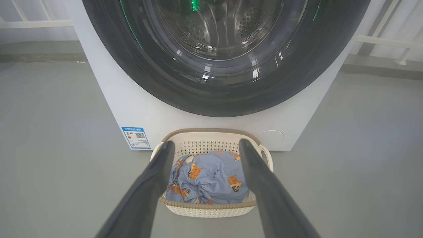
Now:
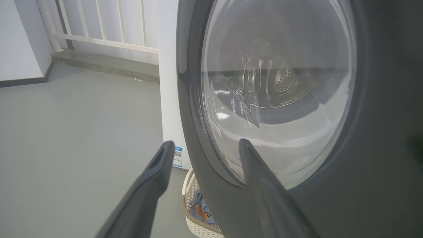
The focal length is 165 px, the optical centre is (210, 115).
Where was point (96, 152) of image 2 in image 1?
[48, 156]
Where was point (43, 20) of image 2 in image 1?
out of view
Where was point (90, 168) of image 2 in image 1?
[44, 176]
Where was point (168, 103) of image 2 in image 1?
[107, 78]
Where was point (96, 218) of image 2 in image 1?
[64, 228]
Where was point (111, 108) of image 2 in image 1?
[56, 101]
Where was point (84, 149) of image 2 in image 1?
[31, 156]
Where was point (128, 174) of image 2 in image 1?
[91, 171]
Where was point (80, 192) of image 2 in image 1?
[38, 204]
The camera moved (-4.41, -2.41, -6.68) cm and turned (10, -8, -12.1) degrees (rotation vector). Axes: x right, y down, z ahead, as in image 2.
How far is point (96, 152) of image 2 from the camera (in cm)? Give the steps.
Same point in image 1: (48, 156)
Lens distortion: too large to triangulate
Depth by eye ≈ 66.9 cm
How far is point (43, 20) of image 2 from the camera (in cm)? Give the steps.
Same point in image 1: out of view, so can't triangulate
Depth by eye ≈ 116.9 cm
